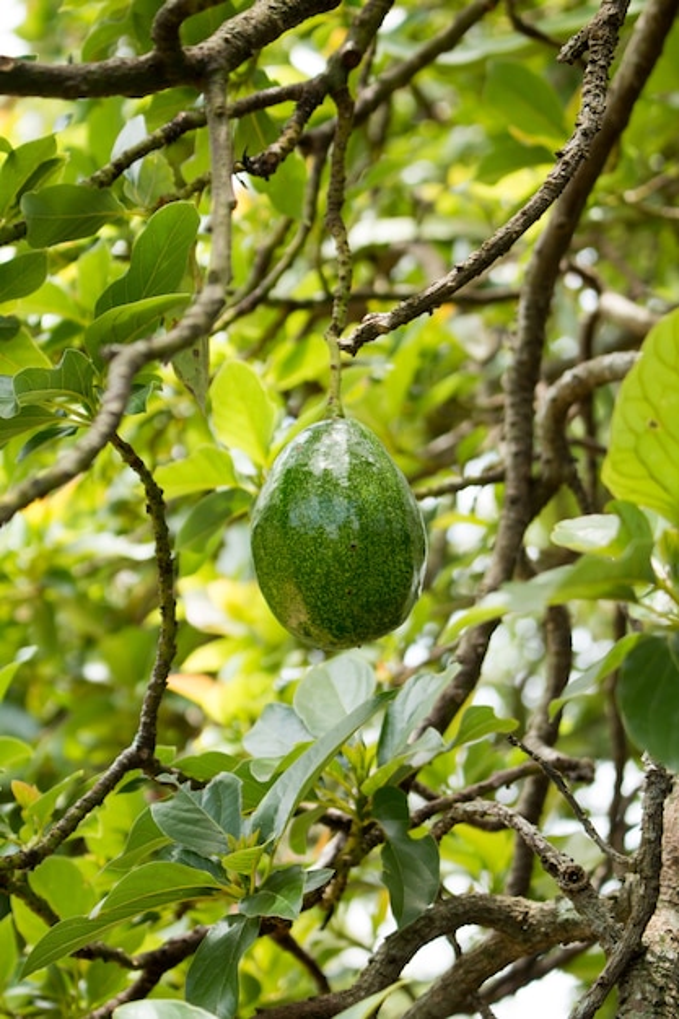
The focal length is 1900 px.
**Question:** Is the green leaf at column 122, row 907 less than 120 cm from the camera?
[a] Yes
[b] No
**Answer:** a

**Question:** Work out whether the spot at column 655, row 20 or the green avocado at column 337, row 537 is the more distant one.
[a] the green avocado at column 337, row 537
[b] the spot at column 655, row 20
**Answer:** b

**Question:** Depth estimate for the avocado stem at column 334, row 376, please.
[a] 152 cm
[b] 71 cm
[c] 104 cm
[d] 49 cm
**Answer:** c

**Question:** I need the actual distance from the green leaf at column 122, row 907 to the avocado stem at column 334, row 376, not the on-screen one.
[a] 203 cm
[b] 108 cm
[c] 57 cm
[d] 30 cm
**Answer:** d

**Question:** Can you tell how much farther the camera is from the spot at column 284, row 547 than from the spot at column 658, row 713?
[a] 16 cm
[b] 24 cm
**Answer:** a

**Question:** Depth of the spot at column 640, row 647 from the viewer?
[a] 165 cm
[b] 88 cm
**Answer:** b

